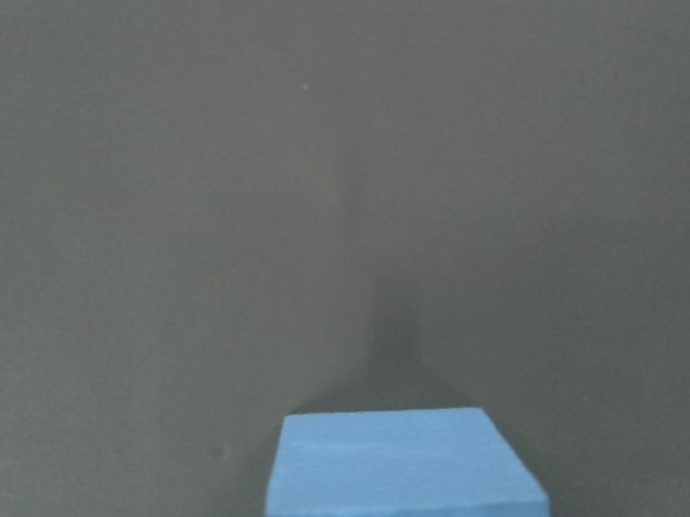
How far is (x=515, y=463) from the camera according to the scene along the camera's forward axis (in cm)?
14.0

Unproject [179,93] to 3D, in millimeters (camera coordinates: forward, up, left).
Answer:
(184, 51, 51)

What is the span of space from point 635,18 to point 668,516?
0.526 feet

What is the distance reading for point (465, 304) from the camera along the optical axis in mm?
190

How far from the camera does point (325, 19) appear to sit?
0.183 metres

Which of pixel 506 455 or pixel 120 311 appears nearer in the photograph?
pixel 506 455

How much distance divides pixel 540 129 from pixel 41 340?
0.560 ft

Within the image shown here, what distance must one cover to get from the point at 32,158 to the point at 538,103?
0.521 feet

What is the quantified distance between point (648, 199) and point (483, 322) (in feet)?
0.212

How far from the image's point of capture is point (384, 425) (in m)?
0.174

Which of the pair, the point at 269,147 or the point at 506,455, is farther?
the point at 269,147

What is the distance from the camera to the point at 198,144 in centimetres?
18.5

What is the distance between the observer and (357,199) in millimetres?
187

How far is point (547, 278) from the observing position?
19.0cm

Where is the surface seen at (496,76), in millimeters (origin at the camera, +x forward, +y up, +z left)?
(185, 57, -47)

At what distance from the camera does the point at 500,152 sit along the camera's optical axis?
18.7cm

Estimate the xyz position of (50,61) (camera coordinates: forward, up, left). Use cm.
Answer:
(18.3, 6.1, 9.1)

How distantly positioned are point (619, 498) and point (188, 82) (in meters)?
0.192

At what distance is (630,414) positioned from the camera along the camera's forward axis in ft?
0.637

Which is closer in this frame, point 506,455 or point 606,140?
point 506,455

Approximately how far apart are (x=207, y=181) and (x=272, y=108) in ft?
0.100
